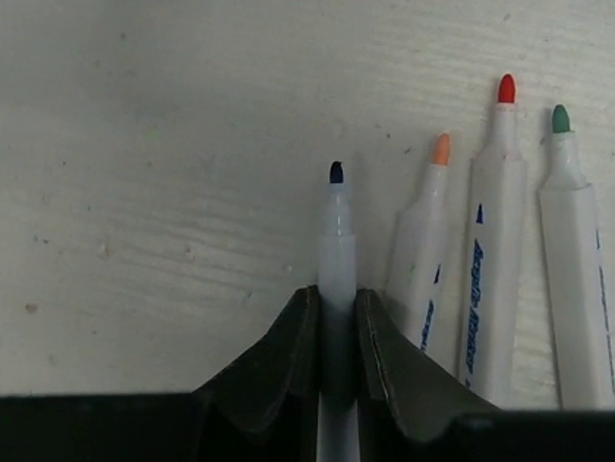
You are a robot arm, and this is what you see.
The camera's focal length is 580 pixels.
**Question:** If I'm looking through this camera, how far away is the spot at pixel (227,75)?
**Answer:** 5.9 inches.

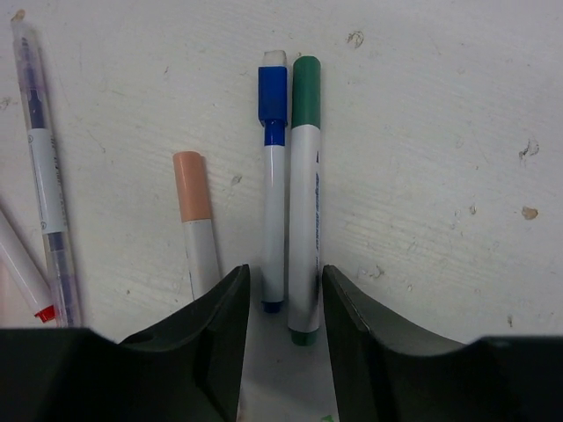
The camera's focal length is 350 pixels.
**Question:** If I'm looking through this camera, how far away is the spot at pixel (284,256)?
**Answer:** 6.1 inches.

